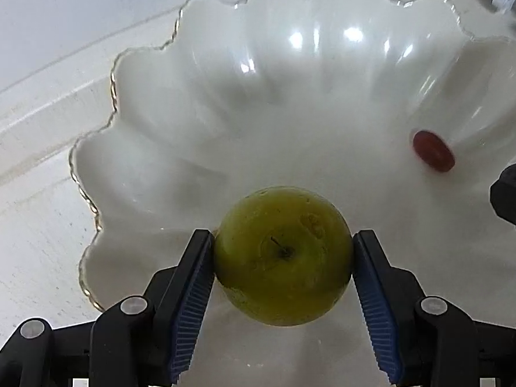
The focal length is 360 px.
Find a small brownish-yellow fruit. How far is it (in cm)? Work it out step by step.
Location: (282, 254)
Edge pixels: (214, 256), (352, 256)
Span in the image = 352 − 214 = 138 px
Real span ≈ 4.3 cm
Distance = focal length × real span ÷ span in the image = 360 × 4.3 ÷ 138 = 11.2 cm
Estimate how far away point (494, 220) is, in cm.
19.7
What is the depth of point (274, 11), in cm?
24.1
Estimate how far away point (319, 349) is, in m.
0.159
